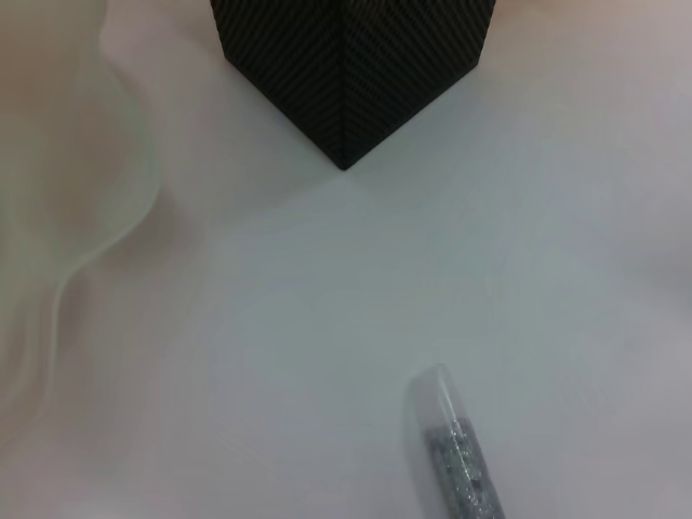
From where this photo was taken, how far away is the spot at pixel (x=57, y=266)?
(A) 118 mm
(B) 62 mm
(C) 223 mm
C

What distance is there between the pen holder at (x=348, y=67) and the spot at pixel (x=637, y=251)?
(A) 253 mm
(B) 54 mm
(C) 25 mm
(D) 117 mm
D

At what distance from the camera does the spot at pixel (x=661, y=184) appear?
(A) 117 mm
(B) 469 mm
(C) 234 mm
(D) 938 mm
C

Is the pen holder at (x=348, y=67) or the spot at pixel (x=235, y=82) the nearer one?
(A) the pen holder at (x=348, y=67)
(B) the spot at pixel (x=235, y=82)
A

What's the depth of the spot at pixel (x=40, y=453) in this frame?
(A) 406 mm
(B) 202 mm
B

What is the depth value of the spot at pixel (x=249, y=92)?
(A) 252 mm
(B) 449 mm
A

